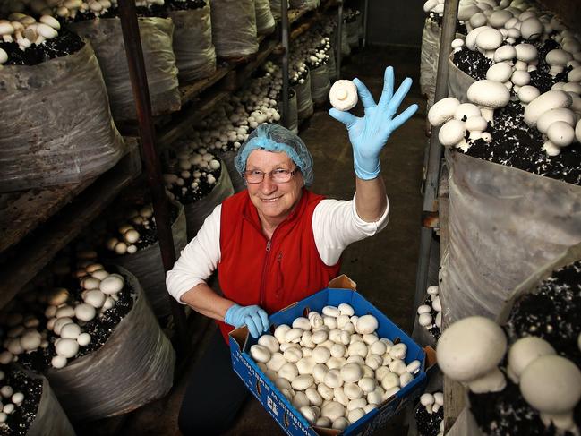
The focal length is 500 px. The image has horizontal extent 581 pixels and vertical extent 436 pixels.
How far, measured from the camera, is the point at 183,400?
2.05 m

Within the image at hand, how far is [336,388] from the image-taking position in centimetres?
150

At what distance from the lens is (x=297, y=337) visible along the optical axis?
1.62 meters

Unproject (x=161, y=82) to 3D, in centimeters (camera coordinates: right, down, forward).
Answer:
(-58, -61, 225)

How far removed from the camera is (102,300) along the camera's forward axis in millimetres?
1924

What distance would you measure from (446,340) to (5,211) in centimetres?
145

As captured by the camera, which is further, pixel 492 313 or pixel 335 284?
pixel 335 284

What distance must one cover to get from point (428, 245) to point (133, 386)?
133 centimetres

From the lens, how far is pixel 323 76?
5.67 meters

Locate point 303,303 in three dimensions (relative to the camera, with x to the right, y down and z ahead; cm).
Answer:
(5, 30, 171)

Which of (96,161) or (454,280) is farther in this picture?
(96,161)

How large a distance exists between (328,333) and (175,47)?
1.71 meters

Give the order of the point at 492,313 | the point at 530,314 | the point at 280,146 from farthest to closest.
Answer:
the point at 280,146
the point at 492,313
the point at 530,314

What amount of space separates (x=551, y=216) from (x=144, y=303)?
163cm

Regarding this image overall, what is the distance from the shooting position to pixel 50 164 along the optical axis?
5.50 feet

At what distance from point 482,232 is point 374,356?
738mm

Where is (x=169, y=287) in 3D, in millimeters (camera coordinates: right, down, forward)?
(-466, 269, 1913)

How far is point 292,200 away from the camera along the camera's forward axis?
174 cm

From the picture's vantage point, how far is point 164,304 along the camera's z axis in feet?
8.51

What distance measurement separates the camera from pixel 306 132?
5371 millimetres

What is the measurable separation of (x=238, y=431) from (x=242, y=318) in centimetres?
92

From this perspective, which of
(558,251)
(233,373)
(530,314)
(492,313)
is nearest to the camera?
(530,314)

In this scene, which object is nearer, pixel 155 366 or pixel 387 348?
pixel 387 348
